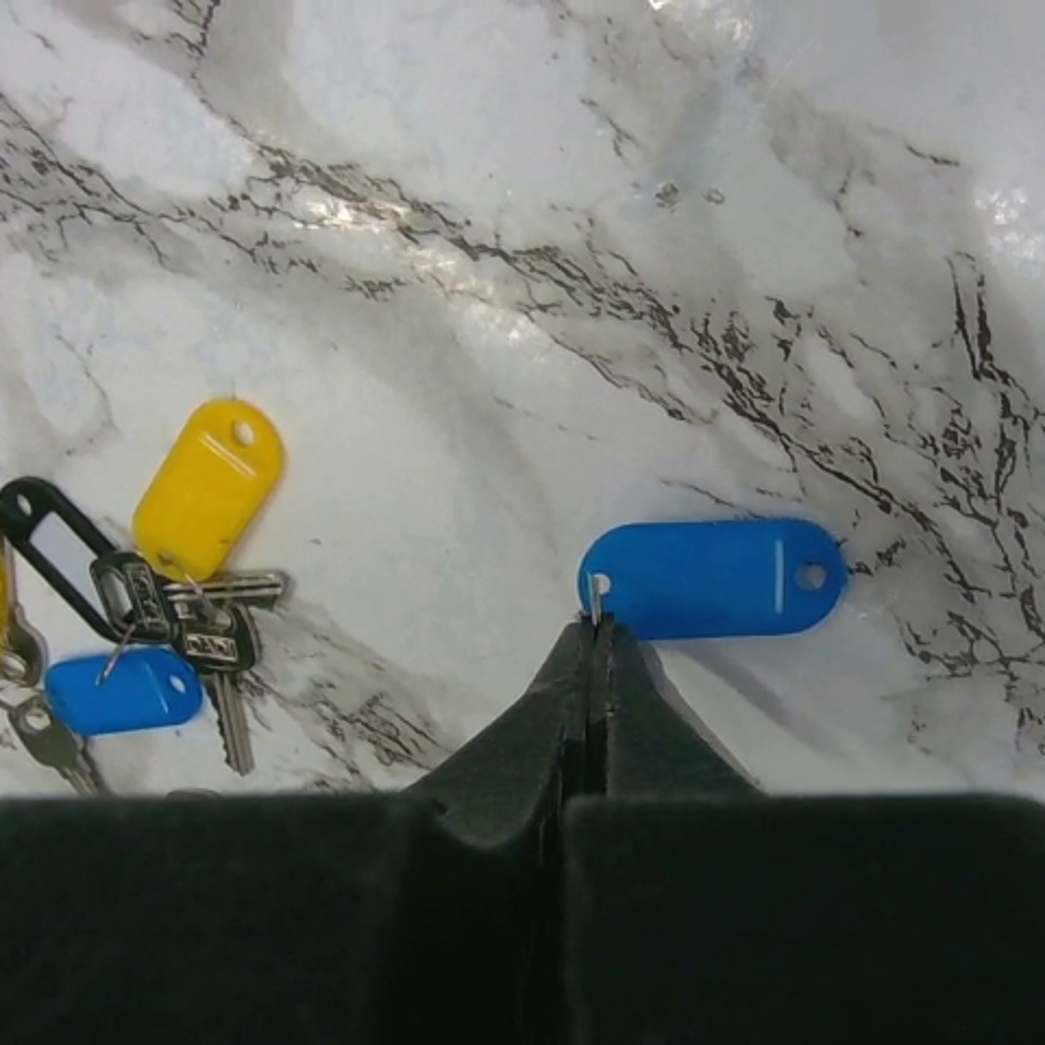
Q1. Which way should a virtual pan shift the view, left or right, so that the yellow tag near x=220, y=469 drifts toward the centre?
A1. left

Q2. If I exchange the positions of the yellow tag near x=220, y=469 and the blue tag near x=747, y=575, which way does the blue tag near x=747, y=575 travel in this photo, left or right?
A2. left

Q3. Which side edge, left or right, would the blue tag near x=747, y=575 leave the frame through if it took the longest horizontal path out?
A3. left

